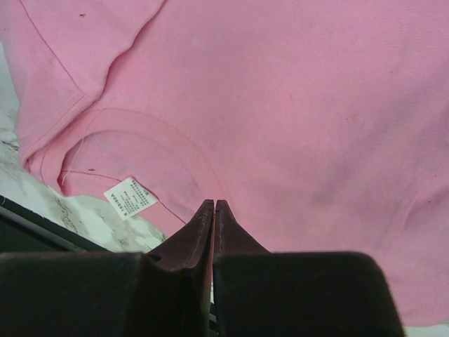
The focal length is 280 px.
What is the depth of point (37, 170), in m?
0.245
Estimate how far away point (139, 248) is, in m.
0.269
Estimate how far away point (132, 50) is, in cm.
19.9
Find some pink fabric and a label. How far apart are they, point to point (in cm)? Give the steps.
Pink fabric: at (299, 111), depth ≈ 18.4 cm
Label: at (128, 196), depth ≈ 24.1 cm
Offset across the image ≈ 14.8 cm
Depth offset = 24.1 - 18.4 = 5.7 cm
Distance = √(offset across the image² + depth offset²) = √(14.8² + 5.7²) = 15.9 cm
